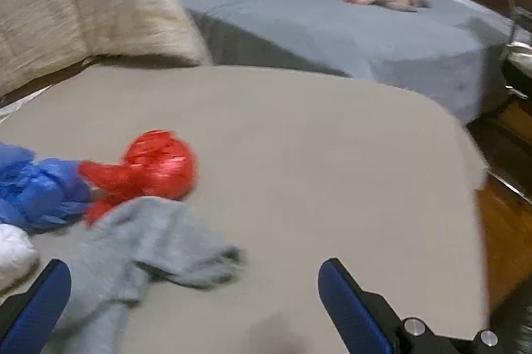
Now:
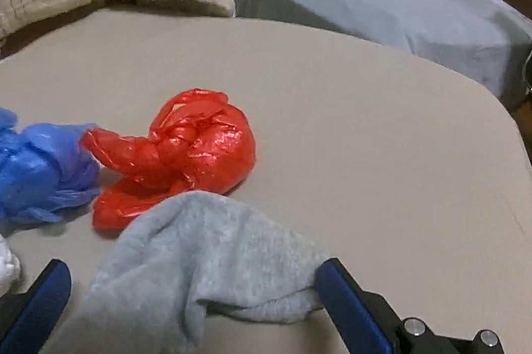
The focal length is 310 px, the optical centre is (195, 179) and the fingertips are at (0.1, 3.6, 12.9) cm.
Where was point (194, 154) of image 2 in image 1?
[148, 173]
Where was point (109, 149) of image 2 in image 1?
[96, 173]
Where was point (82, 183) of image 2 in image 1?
[80, 197]
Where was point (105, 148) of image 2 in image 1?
[93, 173]
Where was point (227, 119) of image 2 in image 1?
[172, 149]
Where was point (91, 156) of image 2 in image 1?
[85, 179]
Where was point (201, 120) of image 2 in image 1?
[153, 151]
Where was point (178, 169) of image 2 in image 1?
[139, 184]
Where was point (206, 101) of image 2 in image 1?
[159, 138]
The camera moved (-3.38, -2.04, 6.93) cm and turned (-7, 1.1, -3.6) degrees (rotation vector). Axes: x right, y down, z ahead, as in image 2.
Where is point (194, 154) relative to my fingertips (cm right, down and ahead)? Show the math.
Match in image 1: (148, 173)
Lens distortion: small
Corrected for the turn = (148, 173) rotated by (7, -1.1, 3.6) degrees = (143, 132)
Shift in x = 143 - 194 = -51 px
Pixels from centre = 143 - 195 = -52 px
Depth = (focal length * move right - pixels from centre * move ahead) / shift = (310 * (-3.38) - (-52) * 6.93) / (-51) = (-1047.8 - (-360.36)) / (-51) = -687.44 / (-51) = 13.5 cm
Right of the camera = (x - centre x) * depth / focal length = (194 - 195) * 13.5 / 310 = 0.0 cm
Down from the camera = (y - centre y) * depth / focal length = (154 - 179) * 13.5 / 310 = -1.1 cm
From the fingertips = (right, down, depth) - fingertips = (0.0, -1.1, 13.5) - (0.1, 3.6, 12.9) = (-0.1, -4.7, 0.6) cm
Between the fingers? no
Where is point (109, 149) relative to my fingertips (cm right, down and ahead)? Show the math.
Match in image 1: (96, 173)
Lens distortion: small
Corrected for the turn = (96, 173) rotated by (7, -1.1, 3.6) degrees = (90, 128)
Shift in y = 128 - 149 = -21 px
Pixels from centre = 128 - 179 = -51 px
Depth = (focal length * move down - pixels from centre * move ahead) / shift = (310 * (-2.04) - (-51) * 6.93) / (-21) = (-632.4 - (-353.43)) / (-21) = -278.97 / (-21) = 13.3 cm
Right of the camera = (x - centre x) * depth / focal length = (109 - 195) * 13.3 / 310 = -3.7 cm
Down from the camera = (y - centre y) * depth / focal length = (149 - 179) * 13.3 / 310 = -1.3 cm
From the fingertips = (right, down, depth) - fingertips = (-3.7, -1.3, 13.3) - (0.1, 3.6, 12.9) = (-3.8, -4.9, 0.4) cm
Between the fingers? no
